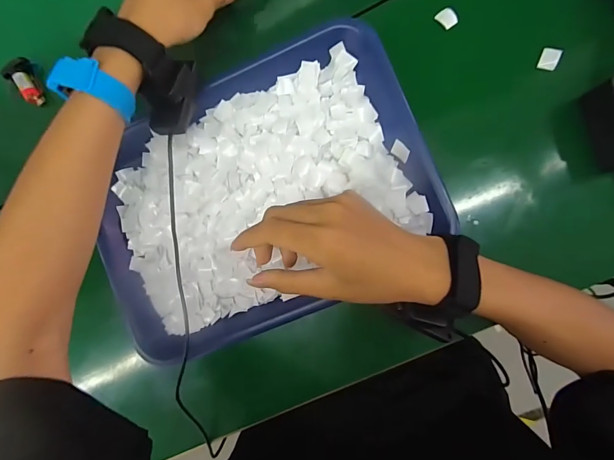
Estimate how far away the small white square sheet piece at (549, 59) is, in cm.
33.6
